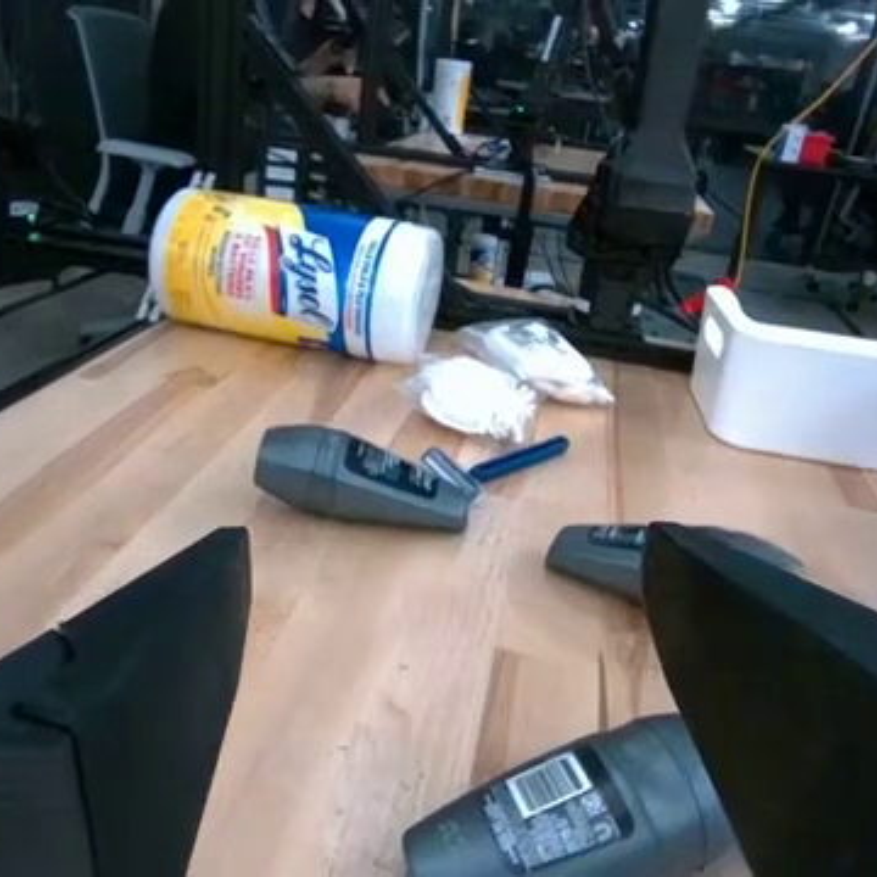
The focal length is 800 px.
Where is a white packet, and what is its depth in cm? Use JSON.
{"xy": [520, 344], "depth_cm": 56.6}
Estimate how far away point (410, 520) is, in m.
0.40
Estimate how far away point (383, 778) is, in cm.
27.1
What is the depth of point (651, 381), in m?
0.65
